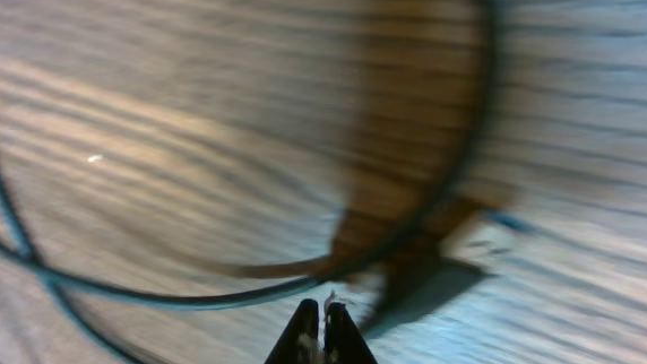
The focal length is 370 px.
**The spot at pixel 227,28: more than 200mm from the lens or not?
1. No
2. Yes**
1

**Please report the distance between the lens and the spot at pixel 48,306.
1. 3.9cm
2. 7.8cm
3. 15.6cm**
3

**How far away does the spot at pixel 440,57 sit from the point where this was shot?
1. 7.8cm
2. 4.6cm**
1

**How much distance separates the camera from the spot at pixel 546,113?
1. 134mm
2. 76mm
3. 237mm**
2

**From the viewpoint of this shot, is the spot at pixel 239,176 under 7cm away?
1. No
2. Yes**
1

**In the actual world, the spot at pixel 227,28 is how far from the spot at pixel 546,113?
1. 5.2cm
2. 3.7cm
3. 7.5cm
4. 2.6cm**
3

